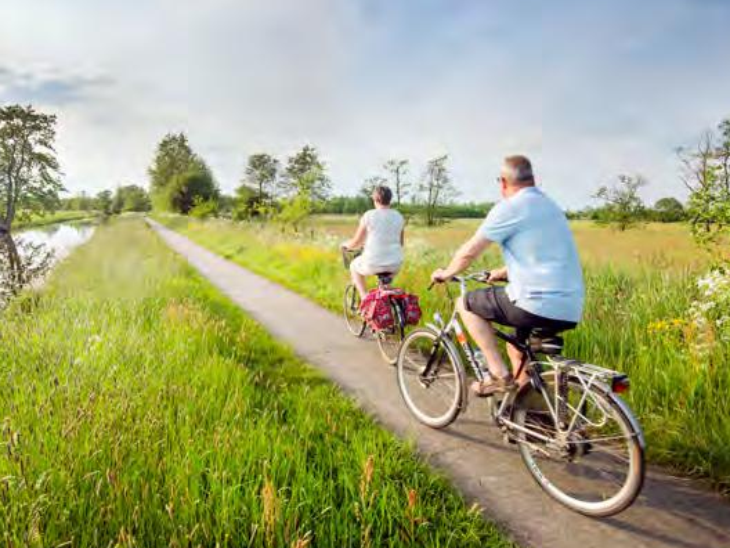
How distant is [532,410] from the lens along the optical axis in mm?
3437

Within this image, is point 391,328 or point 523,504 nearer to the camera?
point 523,504

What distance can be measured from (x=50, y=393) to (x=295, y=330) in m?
4.32

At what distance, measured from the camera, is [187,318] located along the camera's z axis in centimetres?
619

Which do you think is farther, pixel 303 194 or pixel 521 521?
pixel 303 194

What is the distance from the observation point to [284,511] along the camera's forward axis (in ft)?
7.79

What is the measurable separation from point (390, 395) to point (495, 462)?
1504 mm

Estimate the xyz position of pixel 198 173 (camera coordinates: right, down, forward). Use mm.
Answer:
(-24005, -14371, 57482)

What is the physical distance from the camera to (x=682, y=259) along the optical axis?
9.07m

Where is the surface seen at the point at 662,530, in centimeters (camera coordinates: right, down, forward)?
(179, 156, 284)

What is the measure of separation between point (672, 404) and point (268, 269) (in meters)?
11.7

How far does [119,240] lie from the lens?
23.1 m

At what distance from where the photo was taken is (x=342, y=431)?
142 inches

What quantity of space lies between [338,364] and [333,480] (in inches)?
113

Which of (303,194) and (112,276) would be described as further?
(303,194)

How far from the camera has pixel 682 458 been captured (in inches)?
139

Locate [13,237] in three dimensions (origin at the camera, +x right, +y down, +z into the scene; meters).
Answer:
(-36.18, -3.73, 39.23)

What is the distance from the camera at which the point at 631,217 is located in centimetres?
3440

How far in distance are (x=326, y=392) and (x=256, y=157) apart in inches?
1679

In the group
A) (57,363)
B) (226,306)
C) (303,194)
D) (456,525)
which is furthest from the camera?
(303,194)

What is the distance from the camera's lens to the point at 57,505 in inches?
81.9

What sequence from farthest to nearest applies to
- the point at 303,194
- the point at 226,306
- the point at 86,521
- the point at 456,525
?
the point at 303,194, the point at 226,306, the point at 456,525, the point at 86,521

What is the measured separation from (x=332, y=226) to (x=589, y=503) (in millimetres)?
32159
